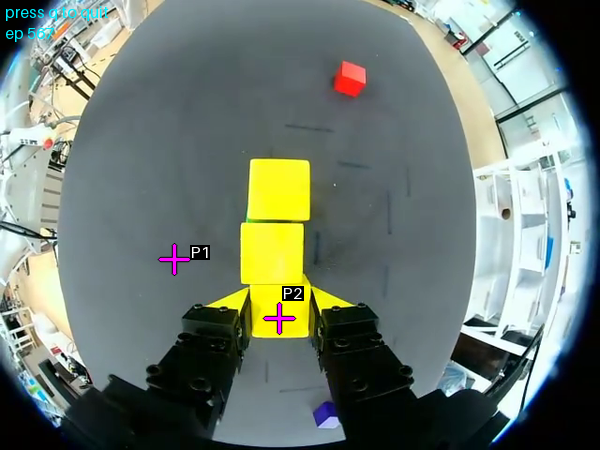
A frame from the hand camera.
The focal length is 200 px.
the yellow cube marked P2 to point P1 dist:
13.2 cm
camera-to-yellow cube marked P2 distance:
9.1 cm
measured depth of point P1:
16.9 cm
